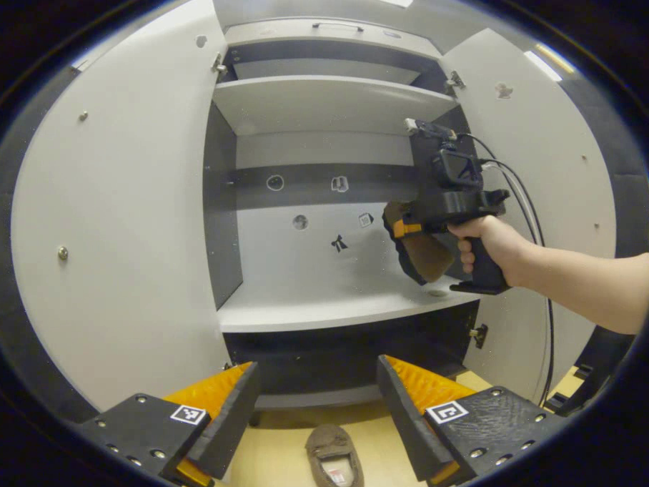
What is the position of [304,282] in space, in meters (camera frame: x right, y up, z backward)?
(-0.046, -0.102, -0.511)

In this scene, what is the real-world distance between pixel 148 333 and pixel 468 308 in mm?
517

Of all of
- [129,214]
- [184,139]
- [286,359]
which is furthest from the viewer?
[286,359]

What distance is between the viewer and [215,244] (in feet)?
1.19

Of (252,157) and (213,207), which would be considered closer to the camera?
(213,207)

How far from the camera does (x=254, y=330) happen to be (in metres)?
0.30

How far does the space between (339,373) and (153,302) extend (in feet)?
1.31

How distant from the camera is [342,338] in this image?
0.55 metres

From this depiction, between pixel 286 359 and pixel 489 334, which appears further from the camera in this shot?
pixel 286 359

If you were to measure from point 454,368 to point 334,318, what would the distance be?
0.34 m

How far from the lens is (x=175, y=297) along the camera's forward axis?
19.7 cm

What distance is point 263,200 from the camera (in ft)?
1.66

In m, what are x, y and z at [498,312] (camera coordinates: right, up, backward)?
(0.318, -0.138, -0.305)

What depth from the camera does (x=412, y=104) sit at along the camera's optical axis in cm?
37.2

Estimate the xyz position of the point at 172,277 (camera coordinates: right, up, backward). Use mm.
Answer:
(-158, -40, -197)

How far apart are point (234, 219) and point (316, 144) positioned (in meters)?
0.29

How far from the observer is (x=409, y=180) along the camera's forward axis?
0.56 m

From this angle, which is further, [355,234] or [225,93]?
[355,234]

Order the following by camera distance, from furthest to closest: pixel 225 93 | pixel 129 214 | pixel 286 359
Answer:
pixel 286 359, pixel 225 93, pixel 129 214

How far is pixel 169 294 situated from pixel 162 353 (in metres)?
0.07

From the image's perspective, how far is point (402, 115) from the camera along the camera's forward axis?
429 millimetres

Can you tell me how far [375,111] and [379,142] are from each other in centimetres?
12.3

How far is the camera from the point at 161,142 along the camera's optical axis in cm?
16.6
